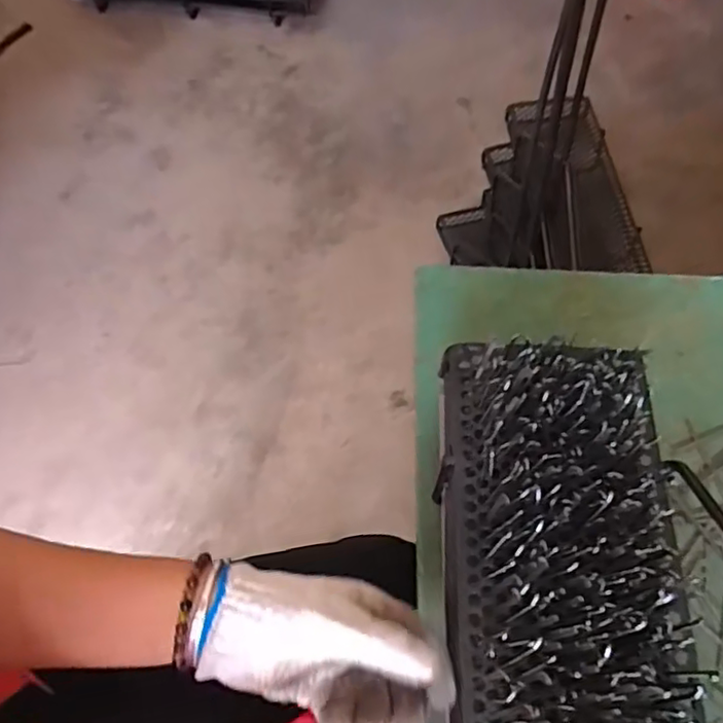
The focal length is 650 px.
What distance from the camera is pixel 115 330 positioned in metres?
1.37

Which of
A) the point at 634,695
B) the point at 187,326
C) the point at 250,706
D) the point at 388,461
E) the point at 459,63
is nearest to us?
the point at 634,695

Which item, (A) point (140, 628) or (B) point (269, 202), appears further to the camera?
(B) point (269, 202)

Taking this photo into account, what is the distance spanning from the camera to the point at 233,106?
5.416 ft

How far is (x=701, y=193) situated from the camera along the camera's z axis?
1.44 metres

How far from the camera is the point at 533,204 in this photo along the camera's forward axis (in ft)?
3.06

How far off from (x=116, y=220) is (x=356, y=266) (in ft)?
1.84

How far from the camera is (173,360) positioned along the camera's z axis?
1.34m

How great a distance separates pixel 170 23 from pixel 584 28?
150.0 cm

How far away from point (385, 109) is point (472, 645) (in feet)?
5.50

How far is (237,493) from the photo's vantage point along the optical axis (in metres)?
1.19

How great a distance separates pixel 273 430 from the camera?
120.8 cm

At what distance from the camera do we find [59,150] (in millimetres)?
1671

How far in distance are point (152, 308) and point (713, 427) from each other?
1.15m

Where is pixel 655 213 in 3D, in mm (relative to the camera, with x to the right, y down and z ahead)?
(664, -331, 1430)

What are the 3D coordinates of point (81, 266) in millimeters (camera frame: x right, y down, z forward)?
(-580, -190, 1492)

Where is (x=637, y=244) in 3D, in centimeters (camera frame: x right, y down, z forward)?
(44.0, -18.5, 101.1)

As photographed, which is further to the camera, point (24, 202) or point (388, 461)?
point (24, 202)

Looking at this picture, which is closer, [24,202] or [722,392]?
[722,392]

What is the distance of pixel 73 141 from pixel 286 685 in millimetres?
1626

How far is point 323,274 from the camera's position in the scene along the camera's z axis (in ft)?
4.61

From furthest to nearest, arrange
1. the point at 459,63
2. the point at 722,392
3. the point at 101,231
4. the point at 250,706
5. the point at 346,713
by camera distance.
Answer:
the point at 459,63 > the point at 101,231 > the point at 722,392 > the point at 250,706 > the point at 346,713

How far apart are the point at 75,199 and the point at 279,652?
1.48 m
